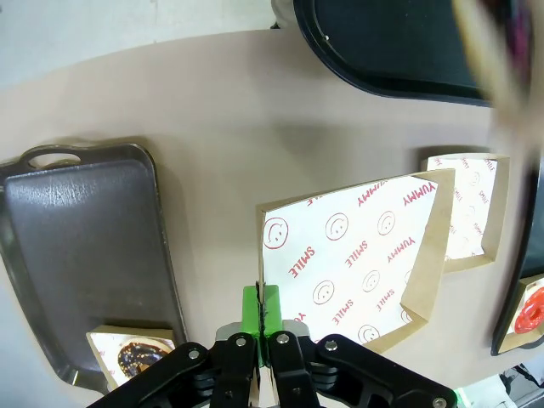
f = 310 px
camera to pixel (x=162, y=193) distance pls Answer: About 32.7 centimeters.
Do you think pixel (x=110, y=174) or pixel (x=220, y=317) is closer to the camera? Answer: The closer one is pixel (x=110, y=174).
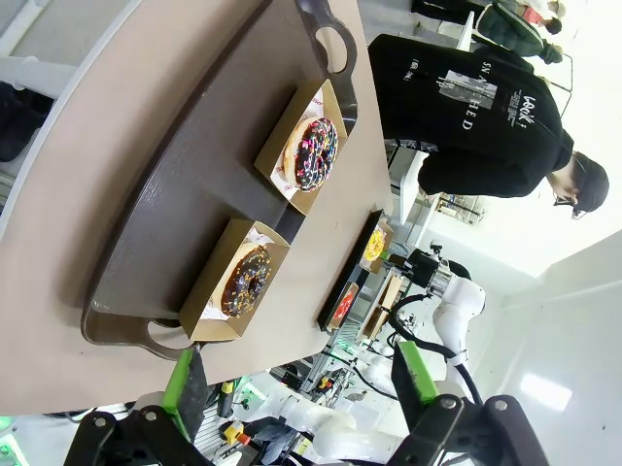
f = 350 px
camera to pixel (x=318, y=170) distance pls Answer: About 43.7 centimeters.
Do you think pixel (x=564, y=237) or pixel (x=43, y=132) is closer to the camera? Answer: The closer one is pixel (x=43, y=132).
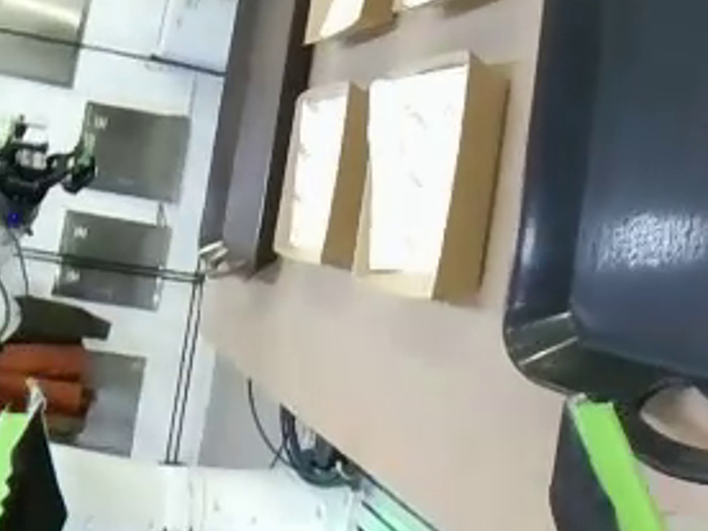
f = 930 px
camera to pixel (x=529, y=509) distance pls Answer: About 45.5 centimeters.
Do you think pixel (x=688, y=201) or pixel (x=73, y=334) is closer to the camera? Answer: The closer one is pixel (x=688, y=201).
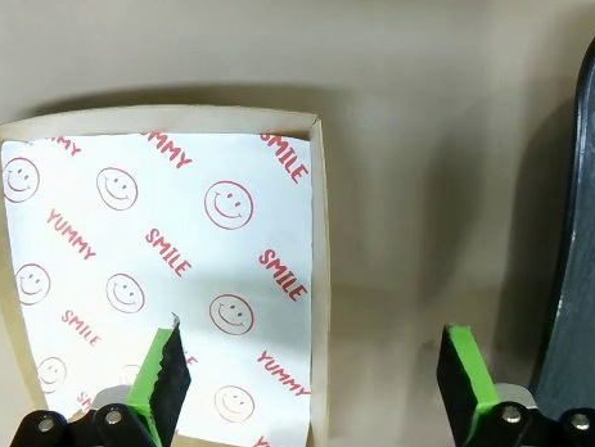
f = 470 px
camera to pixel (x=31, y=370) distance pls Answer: About 17.4 centimeters.
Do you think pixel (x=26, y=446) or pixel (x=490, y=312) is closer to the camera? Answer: The closer one is pixel (x=26, y=446).
